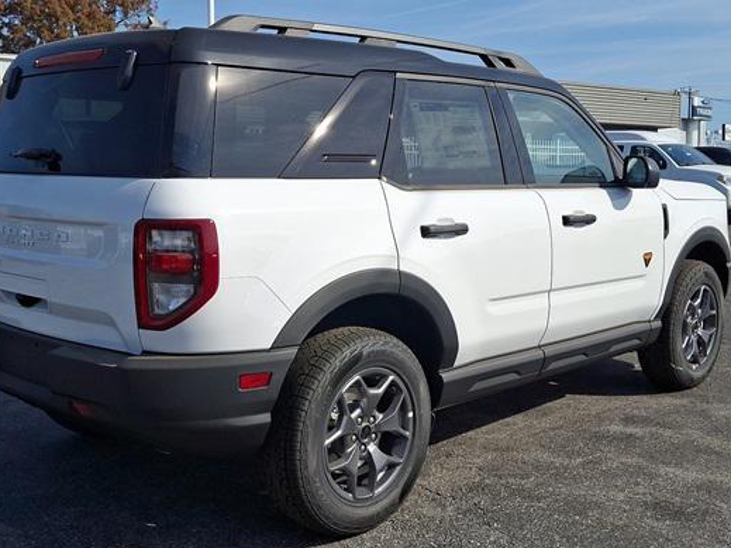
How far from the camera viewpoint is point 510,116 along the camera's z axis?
4.16 m

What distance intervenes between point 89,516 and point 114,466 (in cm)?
57

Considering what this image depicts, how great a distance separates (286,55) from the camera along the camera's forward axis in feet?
10.7

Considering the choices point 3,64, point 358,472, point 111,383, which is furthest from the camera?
point 3,64

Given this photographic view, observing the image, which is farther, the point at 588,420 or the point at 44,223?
the point at 588,420

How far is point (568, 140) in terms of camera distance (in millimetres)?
4589

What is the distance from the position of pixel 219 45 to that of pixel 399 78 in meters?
0.90

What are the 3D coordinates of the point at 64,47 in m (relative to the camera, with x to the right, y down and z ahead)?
(-1.25, -0.94, 3.46)

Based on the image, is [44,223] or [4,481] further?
[4,481]

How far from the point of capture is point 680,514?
3565 millimetres

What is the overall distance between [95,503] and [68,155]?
58.9 inches

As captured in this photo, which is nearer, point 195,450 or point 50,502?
point 195,450

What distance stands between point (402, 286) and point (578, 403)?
227cm

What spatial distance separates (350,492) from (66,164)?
5.58 ft

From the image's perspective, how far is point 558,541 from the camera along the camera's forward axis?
3296 millimetres

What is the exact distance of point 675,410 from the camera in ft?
16.5

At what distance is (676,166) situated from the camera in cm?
1698

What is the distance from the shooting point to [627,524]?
3.46 metres

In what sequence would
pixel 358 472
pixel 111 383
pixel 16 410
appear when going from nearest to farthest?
1. pixel 111 383
2. pixel 358 472
3. pixel 16 410

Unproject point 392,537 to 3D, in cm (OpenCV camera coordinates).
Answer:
(11, 105, 334)

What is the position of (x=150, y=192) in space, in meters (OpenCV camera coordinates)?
(-0.73, -0.28, 2.85)

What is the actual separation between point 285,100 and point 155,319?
0.98m

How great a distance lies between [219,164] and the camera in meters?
2.96
